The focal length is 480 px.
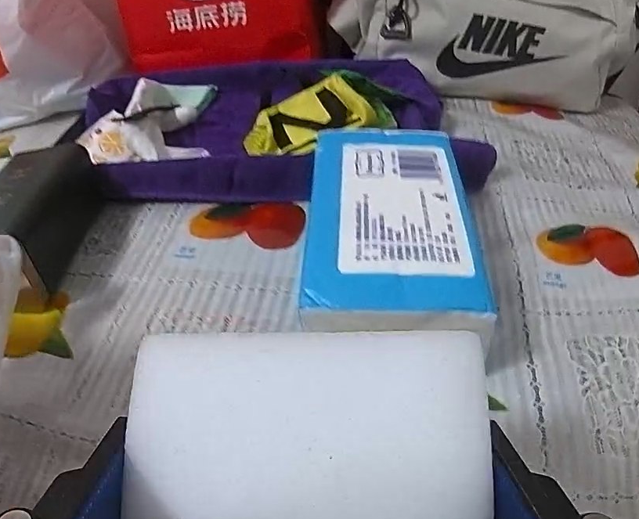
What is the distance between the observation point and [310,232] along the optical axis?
24.3cm

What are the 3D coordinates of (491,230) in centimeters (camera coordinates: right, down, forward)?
(12.1, -2.2, 32.5)

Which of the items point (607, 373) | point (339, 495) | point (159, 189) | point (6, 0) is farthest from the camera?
point (6, 0)

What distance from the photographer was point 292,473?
90mm

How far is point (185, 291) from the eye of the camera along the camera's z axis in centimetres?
29.7

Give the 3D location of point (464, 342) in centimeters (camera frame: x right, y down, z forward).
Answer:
(3.2, 1.8, 10.1)

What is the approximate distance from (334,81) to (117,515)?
0.36 meters

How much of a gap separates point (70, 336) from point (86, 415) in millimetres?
63

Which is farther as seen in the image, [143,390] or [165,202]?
[165,202]

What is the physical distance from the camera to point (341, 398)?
0.10 meters

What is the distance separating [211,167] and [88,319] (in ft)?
0.46

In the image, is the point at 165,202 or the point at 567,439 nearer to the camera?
the point at 567,439

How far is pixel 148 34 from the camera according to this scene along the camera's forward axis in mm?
509

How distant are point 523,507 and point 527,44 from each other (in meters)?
0.49

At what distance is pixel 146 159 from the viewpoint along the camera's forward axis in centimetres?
38.2

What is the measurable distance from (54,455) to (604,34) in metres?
0.61

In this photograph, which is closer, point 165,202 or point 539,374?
point 539,374

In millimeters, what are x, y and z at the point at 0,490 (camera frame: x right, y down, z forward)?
(-170, 119, 193)

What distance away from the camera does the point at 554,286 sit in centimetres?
28.3

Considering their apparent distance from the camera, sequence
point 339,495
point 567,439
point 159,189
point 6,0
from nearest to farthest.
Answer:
point 339,495 → point 567,439 → point 159,189 → point 6,0

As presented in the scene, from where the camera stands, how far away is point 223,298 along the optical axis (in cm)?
29.0

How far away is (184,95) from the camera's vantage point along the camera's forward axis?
1.604 ft

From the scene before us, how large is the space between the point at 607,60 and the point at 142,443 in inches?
22.47
